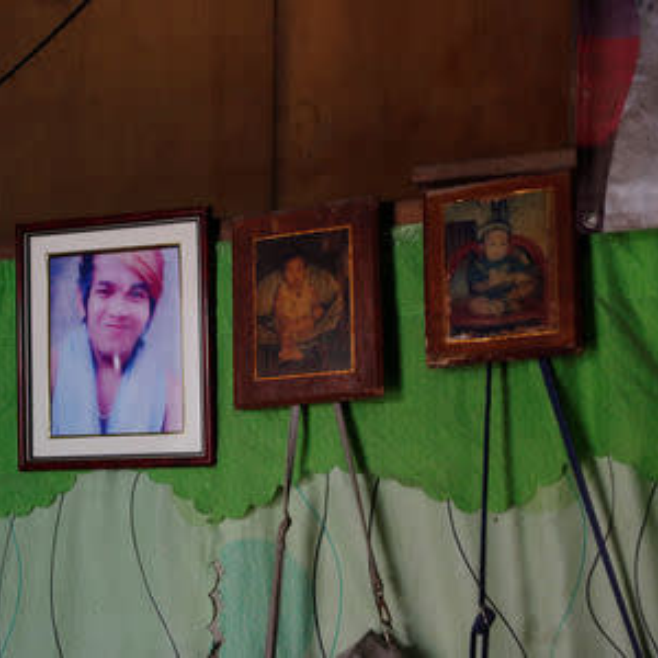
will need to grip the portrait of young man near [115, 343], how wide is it 0.2 m
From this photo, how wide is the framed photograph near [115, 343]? 0.3 m
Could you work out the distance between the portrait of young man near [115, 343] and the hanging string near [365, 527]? 0.5 m
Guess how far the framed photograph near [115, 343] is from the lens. 2.5 m
